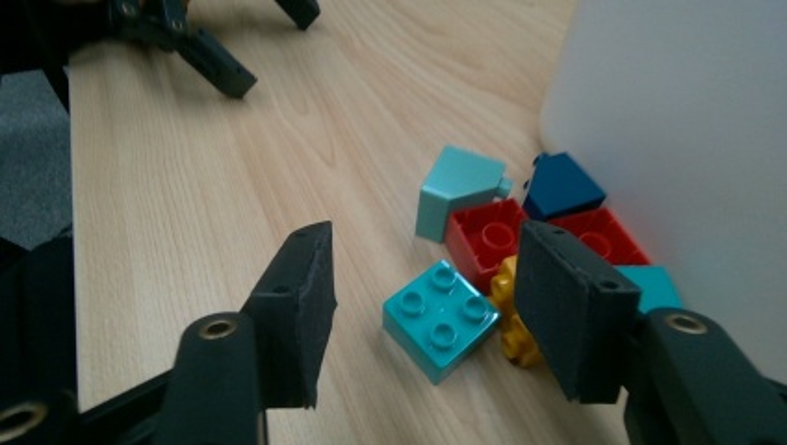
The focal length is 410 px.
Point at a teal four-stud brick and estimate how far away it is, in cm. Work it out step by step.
Pixel: (442, 317)
Opposite edges: (405, 285), (470, 351)
Size in the image = sqrt((470 - 405)^2 + (351 - 285)^2) = 93 px
Real size ≈ 3.2 cm
Distance = focal length * real size / size in the image = 410 * 3.2 / 93 = 14.1 cm
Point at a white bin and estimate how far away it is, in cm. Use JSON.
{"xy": [678, 139], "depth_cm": 13.7}
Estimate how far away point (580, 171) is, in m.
0.177
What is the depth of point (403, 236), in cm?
19.1
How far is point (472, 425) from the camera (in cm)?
14.1
